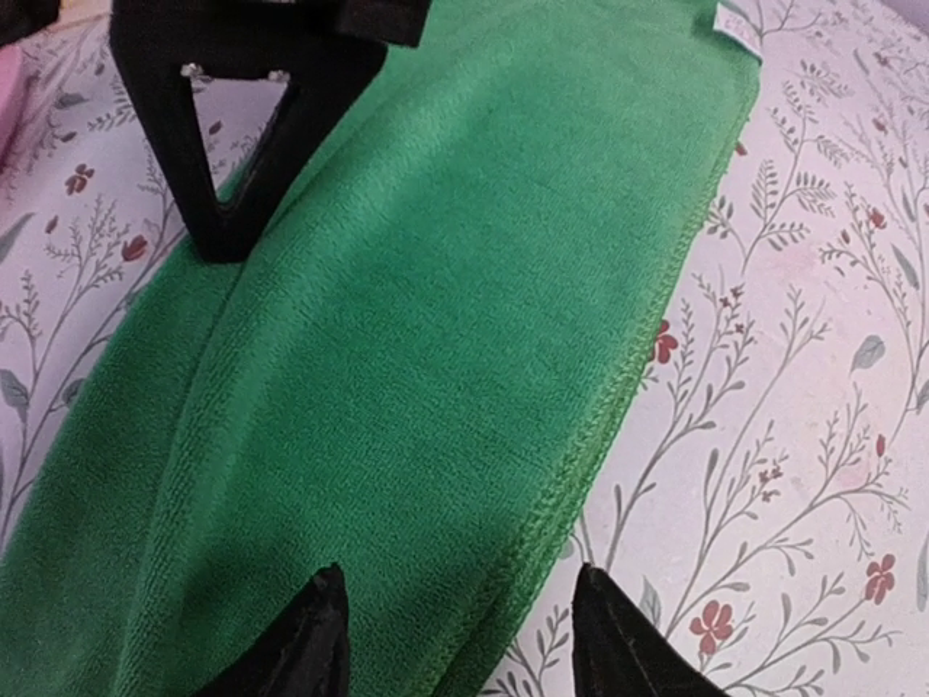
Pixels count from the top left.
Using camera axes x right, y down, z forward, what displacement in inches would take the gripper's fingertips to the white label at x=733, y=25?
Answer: (5.1, -7.9, 3.3)
